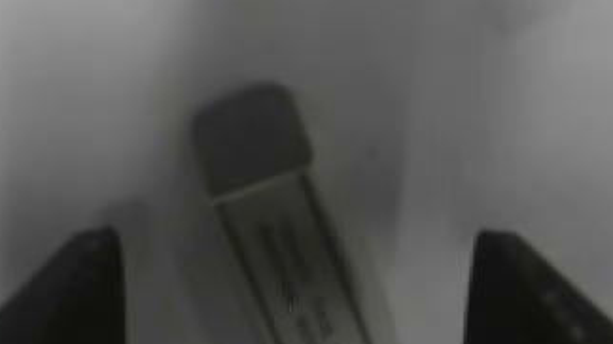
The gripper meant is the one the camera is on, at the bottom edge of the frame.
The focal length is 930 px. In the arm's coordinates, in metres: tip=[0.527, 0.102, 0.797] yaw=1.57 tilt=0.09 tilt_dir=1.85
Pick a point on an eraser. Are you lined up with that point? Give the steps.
Eraser: at (305, 293)
Spot straight below the gripper: (286, 272)
Error right in the picture ~ 0.002 m
Error up in the picture ~ -0.004 m
Picture right, in the arm's axes = (cos(yaw), sin(yaw)) = (cos(1.57), sin(1.57)) = (0.001, 1.000)
Picture up, in the arm's axes = (-sin(yaw), cos(yaw)) = (-1.000, 0.001)
Move = error right * picture right + error up * picture up = 0.002 * (0.001, 1.000) + (-0.004) * (-1.000, 0.001) = (0.004, 0.002) m
Target = tip + move = (0.527, 0.102) + (0.004, 0.002) = (0.531, 0.104) m
Length of the move = sqrt(0.004**2 + 0.002**2) = 0.004 m
Lined up (within 0.02 m)? 0.004 < 0.02, so yes
